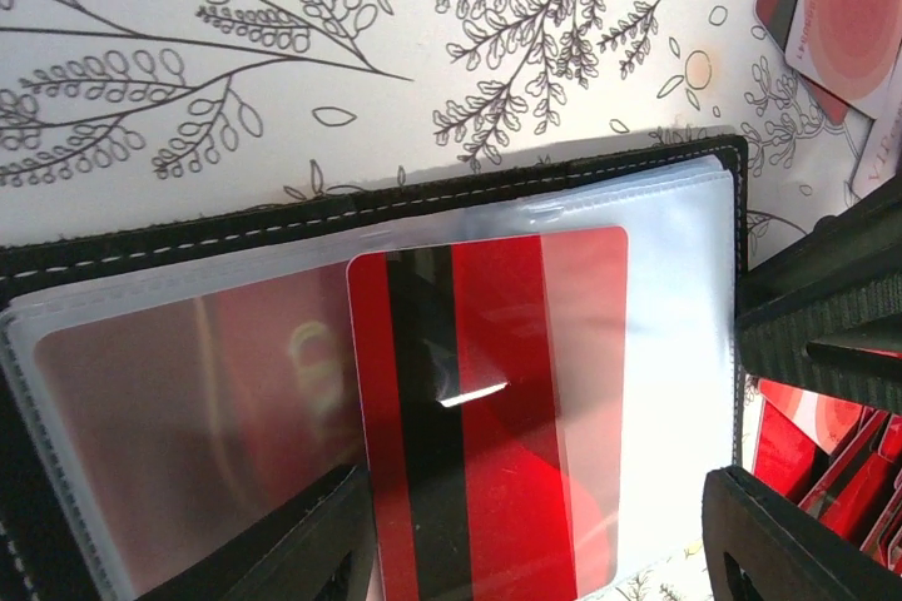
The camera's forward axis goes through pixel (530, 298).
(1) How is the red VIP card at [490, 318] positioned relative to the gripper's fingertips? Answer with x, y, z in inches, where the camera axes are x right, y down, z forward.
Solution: (-0.4, -1.2, 0.1)
